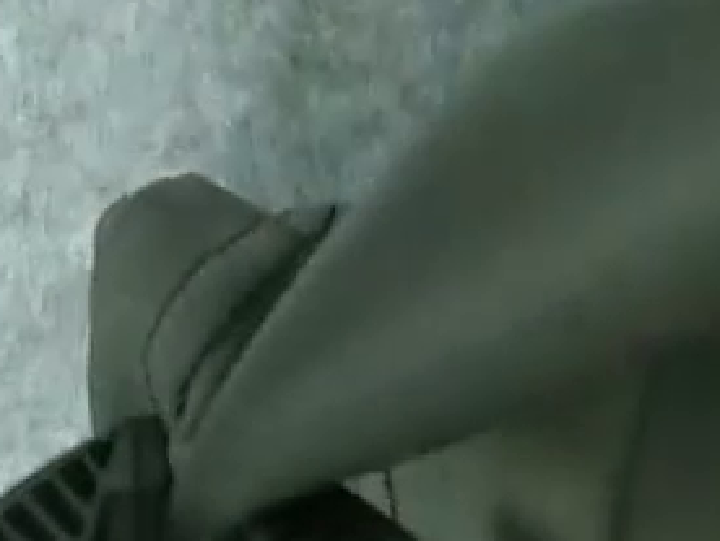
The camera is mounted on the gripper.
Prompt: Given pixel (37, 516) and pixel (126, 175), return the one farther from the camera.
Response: Pixel (126, 175)

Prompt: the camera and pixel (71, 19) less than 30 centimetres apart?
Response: Yes

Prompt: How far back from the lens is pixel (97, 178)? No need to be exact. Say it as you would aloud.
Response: Twenty centimetres

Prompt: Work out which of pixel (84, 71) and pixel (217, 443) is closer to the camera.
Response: Pixel (217, 443)

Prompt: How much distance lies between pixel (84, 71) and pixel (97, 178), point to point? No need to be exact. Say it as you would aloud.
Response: Two centimetres

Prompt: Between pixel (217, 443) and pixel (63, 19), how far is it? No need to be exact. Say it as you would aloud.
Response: Eleven centimetres

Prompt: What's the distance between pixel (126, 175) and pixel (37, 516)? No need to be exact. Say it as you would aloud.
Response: Ten centimetres

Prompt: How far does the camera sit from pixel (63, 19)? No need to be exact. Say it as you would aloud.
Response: Twenty centimetres

